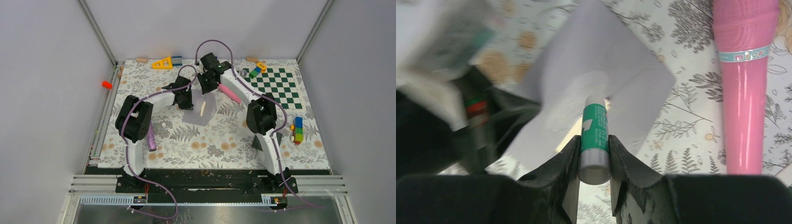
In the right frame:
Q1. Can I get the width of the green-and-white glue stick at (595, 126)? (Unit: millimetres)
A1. Maybe 17 mm.

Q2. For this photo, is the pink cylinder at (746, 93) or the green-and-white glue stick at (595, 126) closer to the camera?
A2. The green-and-white glue stick is nearer the lens.

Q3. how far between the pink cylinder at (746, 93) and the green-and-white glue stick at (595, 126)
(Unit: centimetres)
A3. Close to 14.4 cm.

